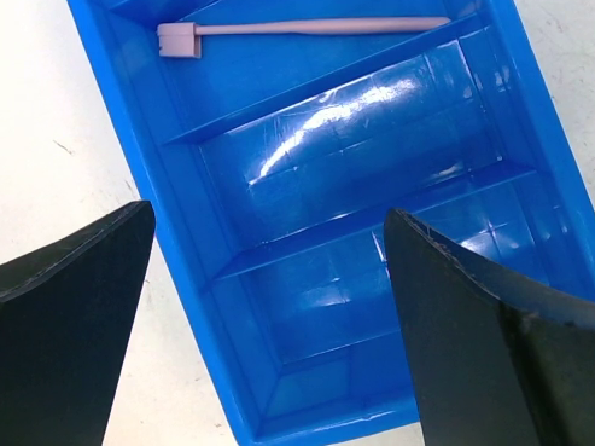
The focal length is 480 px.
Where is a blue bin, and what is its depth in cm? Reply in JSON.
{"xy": [381, 144], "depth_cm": 29.9}
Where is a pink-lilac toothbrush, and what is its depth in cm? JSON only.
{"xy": [309, 27], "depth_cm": 29.1}
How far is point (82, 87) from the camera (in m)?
0.340
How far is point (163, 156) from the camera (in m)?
0.263
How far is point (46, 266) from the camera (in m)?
0.092
